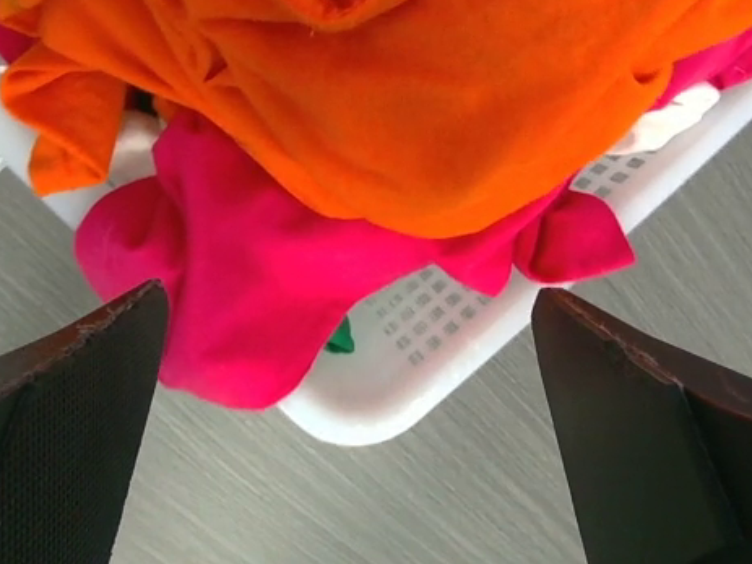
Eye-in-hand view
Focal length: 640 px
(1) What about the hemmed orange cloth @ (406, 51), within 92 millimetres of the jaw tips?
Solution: yes
